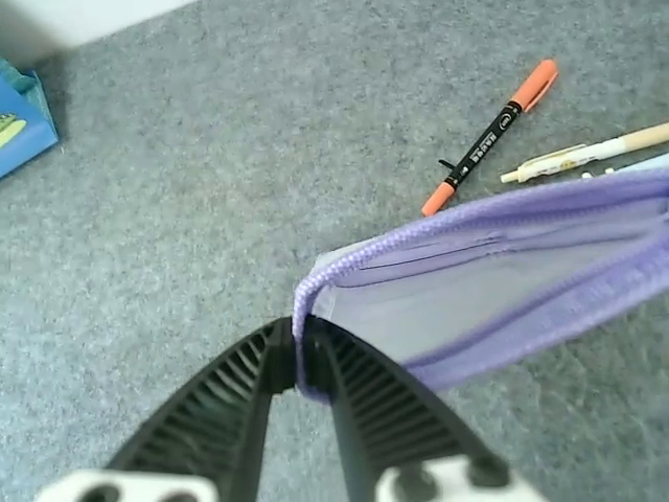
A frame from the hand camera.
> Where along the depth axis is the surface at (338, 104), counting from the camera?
It's roughly 305 millimeters from the lens.
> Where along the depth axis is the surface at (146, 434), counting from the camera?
It's roughly 85 millimeters from the lens.
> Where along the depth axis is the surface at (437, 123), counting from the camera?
It's roughly 297 millimeters from the lens.
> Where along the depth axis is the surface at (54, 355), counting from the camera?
It's roughly 309 millimeters from the lens.
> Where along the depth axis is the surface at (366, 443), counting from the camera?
It's roughly 85 millimeters from the lens.
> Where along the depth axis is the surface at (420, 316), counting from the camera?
It's roughly 238 millimeters from the lens.
